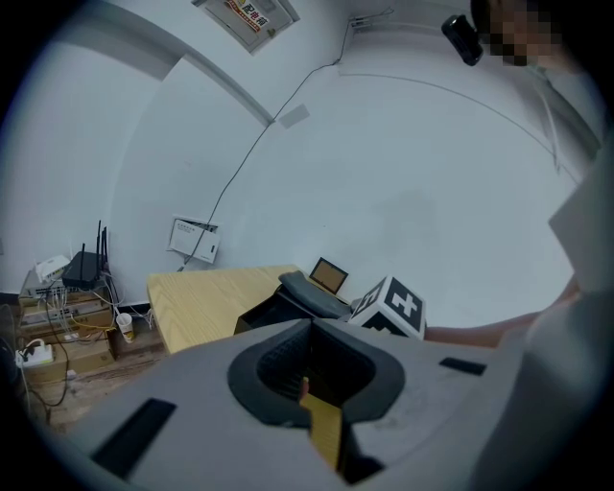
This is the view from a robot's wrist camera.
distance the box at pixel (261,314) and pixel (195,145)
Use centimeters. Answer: approx. 84.3 cm
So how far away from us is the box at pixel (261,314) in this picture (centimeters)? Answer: approx. 29.0 cm
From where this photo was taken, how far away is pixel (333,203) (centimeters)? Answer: approx. 66.9 cm
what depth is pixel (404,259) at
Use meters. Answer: approx. 0.526 m
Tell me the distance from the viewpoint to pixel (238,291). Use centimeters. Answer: approx. 34.4 cm
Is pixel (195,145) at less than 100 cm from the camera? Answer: yes
